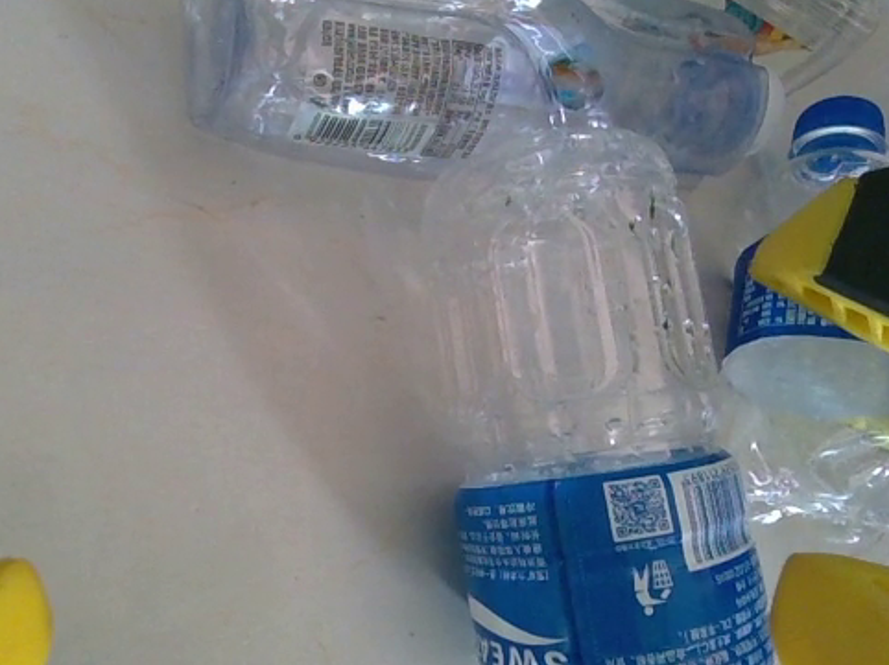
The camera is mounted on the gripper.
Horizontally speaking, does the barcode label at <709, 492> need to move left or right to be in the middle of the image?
left

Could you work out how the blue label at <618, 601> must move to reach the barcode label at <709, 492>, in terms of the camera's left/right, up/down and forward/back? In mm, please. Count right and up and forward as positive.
(+20, +18, +8)

